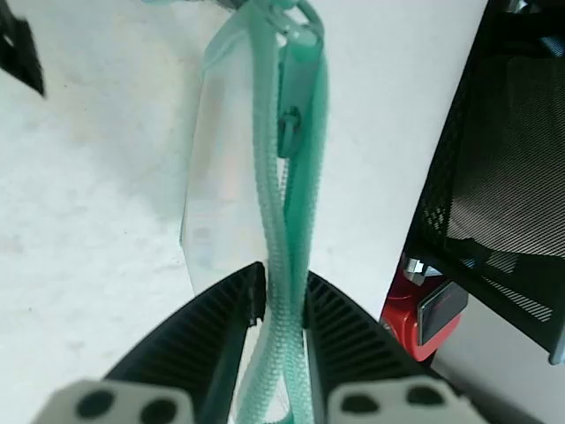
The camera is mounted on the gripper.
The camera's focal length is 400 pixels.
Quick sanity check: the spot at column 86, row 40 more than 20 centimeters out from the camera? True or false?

true

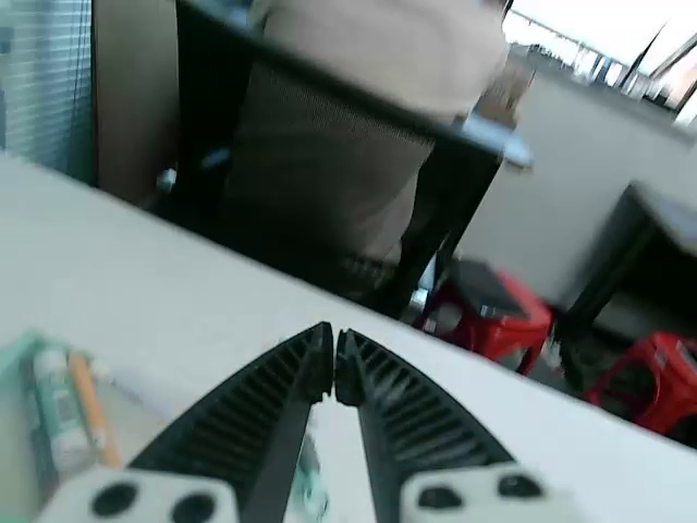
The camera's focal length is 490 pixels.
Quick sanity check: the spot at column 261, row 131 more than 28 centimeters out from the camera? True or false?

true

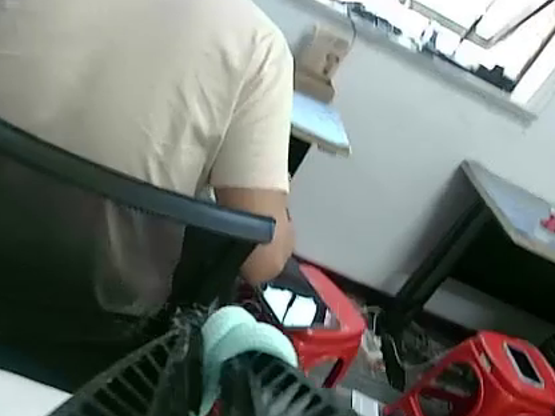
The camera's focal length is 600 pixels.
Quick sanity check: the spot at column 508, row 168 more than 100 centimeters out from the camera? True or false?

true

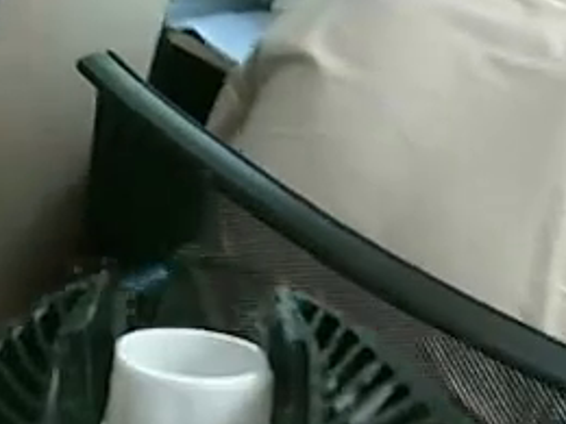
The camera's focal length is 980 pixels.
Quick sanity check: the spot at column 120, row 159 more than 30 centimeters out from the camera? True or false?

true

